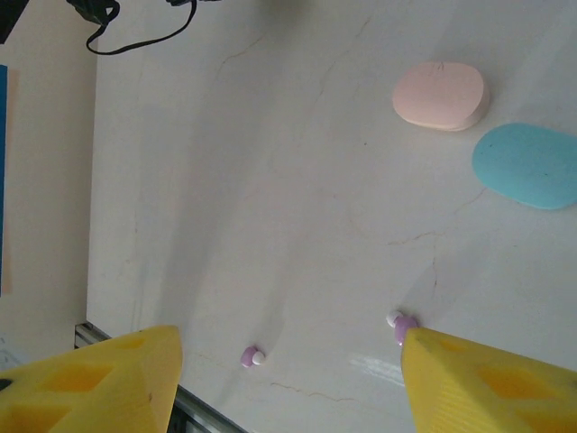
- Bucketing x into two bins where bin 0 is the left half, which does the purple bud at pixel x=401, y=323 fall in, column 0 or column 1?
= column 1
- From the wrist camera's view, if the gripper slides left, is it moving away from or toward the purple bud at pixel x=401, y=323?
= away from
